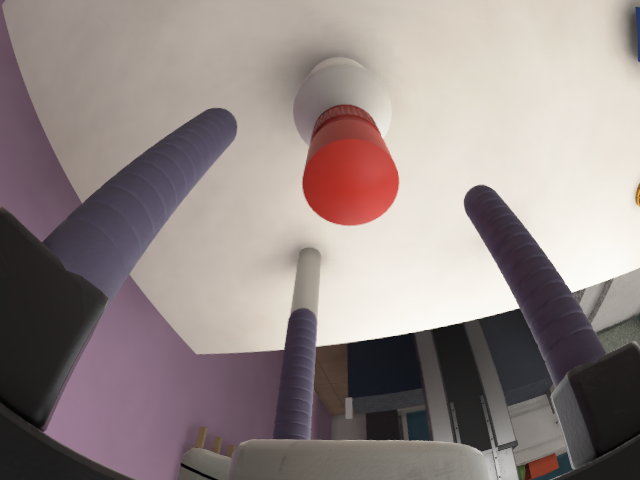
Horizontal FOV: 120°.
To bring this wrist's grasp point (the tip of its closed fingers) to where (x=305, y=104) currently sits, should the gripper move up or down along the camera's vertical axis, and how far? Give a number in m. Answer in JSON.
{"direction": "up", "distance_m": 0.055}

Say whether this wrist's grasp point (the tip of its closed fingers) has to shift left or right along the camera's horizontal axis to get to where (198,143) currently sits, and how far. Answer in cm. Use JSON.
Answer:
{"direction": "left", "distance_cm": 4.2}

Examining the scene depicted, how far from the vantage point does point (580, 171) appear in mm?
243

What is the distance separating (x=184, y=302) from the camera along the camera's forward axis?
1.268 feet

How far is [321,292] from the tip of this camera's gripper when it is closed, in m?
0.230

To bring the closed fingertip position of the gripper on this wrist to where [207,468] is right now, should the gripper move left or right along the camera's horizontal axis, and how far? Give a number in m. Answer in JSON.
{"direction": "left", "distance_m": 0.030}

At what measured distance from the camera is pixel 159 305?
0.396 metres

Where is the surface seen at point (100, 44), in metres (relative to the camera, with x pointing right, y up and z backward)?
(-0.202, 0.180, -0.189)

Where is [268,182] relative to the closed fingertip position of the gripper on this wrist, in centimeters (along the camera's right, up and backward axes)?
(-5.5, 4.4, -13.5)

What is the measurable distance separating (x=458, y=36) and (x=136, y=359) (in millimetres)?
905

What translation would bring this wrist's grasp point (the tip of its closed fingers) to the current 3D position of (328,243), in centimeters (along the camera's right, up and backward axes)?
(0.1, -1.2, -17.5)

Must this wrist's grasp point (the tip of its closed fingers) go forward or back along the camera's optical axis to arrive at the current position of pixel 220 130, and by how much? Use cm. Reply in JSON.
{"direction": "back", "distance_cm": 4.8}

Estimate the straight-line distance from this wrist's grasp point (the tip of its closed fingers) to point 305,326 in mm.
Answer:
61

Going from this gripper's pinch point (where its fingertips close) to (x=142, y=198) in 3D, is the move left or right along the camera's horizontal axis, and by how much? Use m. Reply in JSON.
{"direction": "left", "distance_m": 0.043}

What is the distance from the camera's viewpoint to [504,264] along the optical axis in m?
0.089

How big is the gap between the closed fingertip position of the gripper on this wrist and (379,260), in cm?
19.7

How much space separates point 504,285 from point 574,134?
0.683 ft

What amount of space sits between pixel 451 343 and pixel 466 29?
0.976 m

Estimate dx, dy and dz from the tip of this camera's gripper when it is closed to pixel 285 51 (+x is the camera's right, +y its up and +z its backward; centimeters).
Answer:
(-3.4, 13.8, -6.5)

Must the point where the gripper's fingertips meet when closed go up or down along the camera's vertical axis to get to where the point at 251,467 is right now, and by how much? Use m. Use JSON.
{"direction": "down", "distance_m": 0.040}
